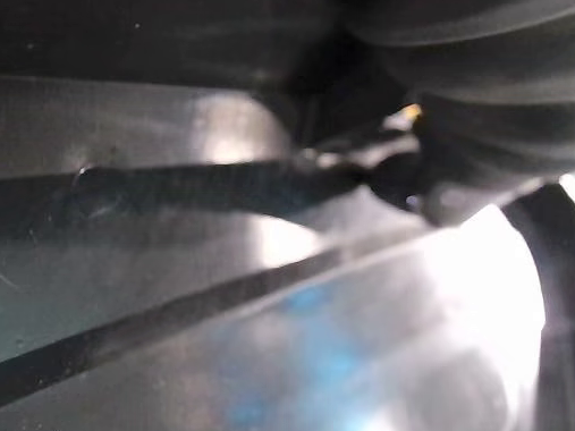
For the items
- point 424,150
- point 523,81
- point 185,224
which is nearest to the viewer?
point 523,81

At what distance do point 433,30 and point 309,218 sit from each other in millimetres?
70

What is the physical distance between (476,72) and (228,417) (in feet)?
0.338

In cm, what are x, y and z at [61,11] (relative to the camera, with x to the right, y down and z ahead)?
(-4.6, -4.1, 6.7)

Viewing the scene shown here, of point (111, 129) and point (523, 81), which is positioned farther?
point (111, 129)

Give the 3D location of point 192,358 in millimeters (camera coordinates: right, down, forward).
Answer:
(-27, 40, 95)

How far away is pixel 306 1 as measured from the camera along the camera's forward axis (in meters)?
0.078

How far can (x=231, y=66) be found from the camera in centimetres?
9.5

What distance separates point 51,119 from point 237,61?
49mm

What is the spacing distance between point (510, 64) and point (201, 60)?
7.0 centimetres

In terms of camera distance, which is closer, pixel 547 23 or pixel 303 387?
pixel 547 23

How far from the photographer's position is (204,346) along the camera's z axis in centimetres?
9.8

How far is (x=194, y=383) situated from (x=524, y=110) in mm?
99

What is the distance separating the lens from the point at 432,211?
0.097 m

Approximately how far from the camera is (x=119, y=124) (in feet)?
0.289

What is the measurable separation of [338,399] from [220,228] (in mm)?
75

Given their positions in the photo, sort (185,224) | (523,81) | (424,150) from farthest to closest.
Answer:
(185,224), (424,150), (523,81)

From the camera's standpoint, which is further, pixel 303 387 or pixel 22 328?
pixel 303 387

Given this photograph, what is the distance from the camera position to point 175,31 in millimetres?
79

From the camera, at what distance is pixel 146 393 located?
8.3 centimetres

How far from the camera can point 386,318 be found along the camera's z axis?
5.34 inches

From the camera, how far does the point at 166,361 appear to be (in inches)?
3.53

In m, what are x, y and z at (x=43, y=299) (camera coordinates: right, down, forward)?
(-0.058, 0.020, 0.078)
